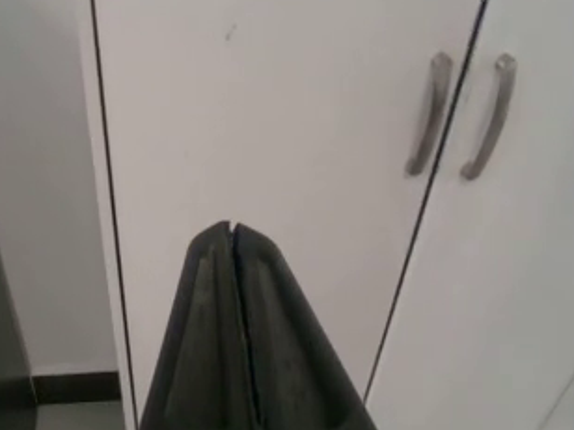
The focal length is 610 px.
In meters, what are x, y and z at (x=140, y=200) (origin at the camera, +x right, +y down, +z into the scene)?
(-0.103, -0.011, 0.419)

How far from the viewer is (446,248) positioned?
0.502m

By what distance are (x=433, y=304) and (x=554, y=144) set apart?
0.156 metres

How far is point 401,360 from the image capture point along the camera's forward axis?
572mm

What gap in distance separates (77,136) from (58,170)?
49 millimetres

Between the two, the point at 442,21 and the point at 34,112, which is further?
the point at 34,112

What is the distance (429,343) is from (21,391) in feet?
1.810

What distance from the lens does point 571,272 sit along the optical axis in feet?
1.782

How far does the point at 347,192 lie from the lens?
45.2 cm

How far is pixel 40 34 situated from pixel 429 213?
1.336 ft

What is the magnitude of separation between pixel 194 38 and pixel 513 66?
0.660ft

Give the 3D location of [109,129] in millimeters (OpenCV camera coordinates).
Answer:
(-115, -56, 386)

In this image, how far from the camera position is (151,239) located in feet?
1.442

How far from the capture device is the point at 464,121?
0.439 meters

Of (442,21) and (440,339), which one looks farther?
(440,339)

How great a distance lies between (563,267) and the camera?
1.767 ft

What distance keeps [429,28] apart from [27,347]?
692 mm

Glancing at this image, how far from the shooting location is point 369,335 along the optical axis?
546mm

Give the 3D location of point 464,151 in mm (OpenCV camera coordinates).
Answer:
(120, -43, 453)

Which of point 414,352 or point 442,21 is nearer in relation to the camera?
point 442,21

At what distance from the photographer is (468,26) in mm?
401
